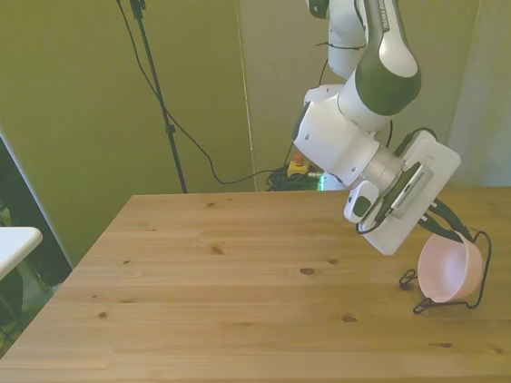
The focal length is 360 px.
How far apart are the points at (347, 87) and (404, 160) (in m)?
0.147
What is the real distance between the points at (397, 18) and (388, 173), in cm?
24.9
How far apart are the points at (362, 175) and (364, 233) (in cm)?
9.4
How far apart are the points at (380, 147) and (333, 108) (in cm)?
10.3
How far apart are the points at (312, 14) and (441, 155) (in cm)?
49.6
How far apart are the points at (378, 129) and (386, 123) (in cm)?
1.5
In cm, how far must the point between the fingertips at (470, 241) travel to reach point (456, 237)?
3.1
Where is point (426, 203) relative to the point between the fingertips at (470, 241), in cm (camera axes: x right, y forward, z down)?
-8.3, -2.3, -6.2
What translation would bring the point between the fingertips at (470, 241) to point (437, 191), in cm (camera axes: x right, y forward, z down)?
-6.4, -2.5, -8.3
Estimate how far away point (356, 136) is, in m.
0.551
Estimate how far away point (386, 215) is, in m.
0.581
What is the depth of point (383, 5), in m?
0.574
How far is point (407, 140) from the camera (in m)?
0.580
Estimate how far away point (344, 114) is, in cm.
58.4
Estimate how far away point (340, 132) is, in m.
0.545
